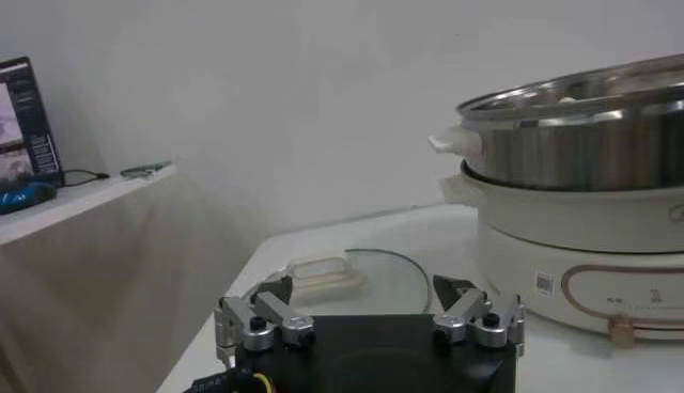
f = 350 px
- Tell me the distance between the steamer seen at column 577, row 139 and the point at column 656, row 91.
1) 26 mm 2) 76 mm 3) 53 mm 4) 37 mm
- 3
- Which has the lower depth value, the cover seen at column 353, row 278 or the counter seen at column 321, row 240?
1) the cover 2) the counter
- 1
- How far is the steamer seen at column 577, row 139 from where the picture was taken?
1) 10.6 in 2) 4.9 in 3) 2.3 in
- 1
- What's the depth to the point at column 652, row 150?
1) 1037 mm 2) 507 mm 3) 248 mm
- 3
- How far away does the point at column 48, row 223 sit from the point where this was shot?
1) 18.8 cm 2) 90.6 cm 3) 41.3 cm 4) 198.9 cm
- 3
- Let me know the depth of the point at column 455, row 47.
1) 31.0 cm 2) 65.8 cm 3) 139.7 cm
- 2
